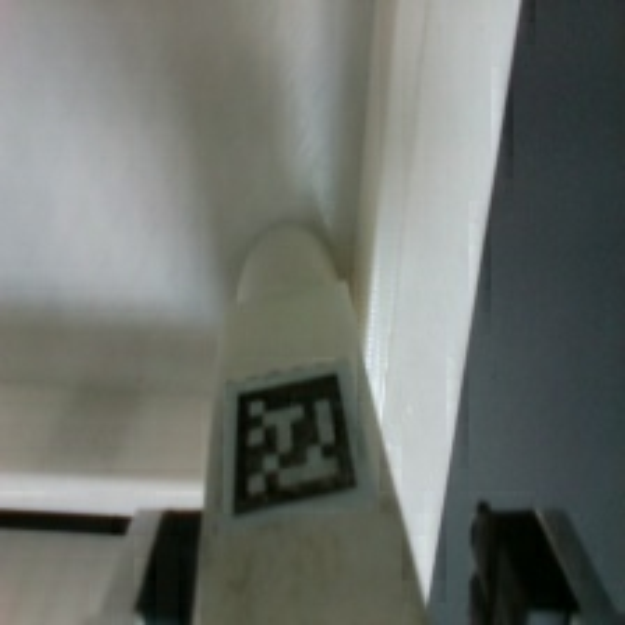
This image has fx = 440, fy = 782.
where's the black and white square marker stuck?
on the long pale piece with the rounded end

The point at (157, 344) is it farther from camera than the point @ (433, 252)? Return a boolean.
True

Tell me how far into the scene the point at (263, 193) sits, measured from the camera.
12.2 cm from the camera.

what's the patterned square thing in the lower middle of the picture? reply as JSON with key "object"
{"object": "fiducial marker"}

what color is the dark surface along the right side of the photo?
dark grey

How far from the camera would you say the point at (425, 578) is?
It's about 12.9 cm away.

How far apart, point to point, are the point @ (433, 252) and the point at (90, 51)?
~8.9 cm

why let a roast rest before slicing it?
Resting lets the juices settle back into the meat so fewer run out when you cut it.

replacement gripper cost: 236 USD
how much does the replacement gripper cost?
The replacement gripper costs 236 USD.

